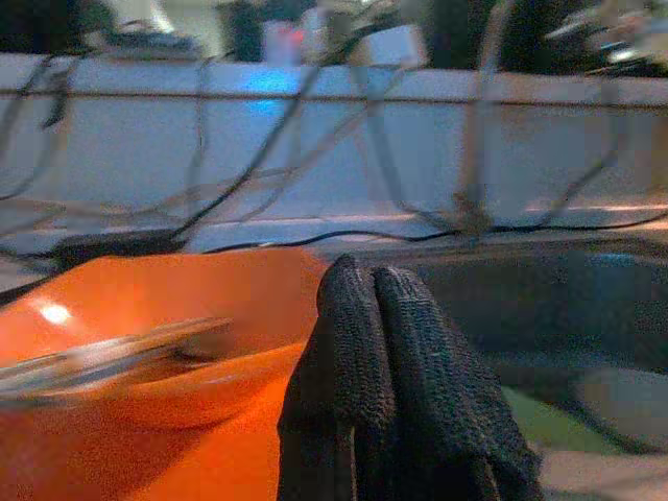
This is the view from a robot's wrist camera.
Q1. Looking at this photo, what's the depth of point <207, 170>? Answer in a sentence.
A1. The distance between the camera and point <207, 170> comes out to 523 mm.

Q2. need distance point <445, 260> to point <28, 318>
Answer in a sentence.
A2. The segment joining point <445, 260> and point <28, 318> has a length of 440 mm.

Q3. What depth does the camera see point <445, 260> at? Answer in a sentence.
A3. By my estimate, point <445, 260> is 543 mm from the camera.

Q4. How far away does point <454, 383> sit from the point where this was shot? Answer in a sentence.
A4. From the lens, point <454, 383> is about 61 mm away.

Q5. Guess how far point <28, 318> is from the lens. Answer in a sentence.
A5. From where the picture was taken, point <28, 318> is about 223 mm away.

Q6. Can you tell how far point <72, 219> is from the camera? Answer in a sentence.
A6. The depth at point <72, 219> is 504 mm.

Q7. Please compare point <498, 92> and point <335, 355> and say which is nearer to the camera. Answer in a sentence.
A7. Between point <335, 355> and point <498, 92>, the nearer to the camera turns out to be point <335, 355>.

